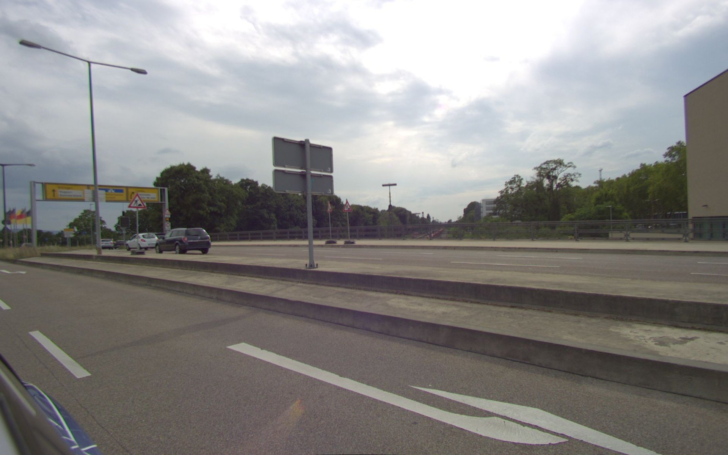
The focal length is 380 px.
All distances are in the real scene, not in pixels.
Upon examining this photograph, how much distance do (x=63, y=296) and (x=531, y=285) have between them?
35.5 ft

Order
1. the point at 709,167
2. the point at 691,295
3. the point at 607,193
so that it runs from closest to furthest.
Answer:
the point at 691,295 < the point at 709,167 < the point at 607,193

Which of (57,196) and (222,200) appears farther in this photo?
(222,200)

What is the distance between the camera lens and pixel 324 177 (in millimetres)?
9522

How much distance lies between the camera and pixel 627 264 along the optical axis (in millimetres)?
10989

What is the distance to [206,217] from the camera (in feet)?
190

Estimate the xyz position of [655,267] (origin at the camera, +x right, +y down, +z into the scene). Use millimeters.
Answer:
(7697, 1048, 9821)

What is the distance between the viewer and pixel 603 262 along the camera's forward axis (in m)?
11.5

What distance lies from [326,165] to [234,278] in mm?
3686

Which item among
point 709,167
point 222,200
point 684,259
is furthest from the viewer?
point 222,200

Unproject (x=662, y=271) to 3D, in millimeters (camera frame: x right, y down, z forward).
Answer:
(7083, 1031, 8805)

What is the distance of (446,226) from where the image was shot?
25.1 meters

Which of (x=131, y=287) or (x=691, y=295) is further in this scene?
(x=131, y=287)

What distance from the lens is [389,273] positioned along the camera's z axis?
7553 millimetres

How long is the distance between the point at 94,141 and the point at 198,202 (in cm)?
3818

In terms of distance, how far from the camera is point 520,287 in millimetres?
5472

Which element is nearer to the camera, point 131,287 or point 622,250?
point 131,287

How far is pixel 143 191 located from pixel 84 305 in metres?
40.9

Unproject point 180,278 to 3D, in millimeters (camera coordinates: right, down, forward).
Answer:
(-5022, 1425, 10694)

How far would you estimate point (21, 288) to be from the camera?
11543 mm

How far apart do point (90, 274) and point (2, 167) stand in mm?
41505

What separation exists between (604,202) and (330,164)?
7344 centimetres

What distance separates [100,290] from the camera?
10664mm
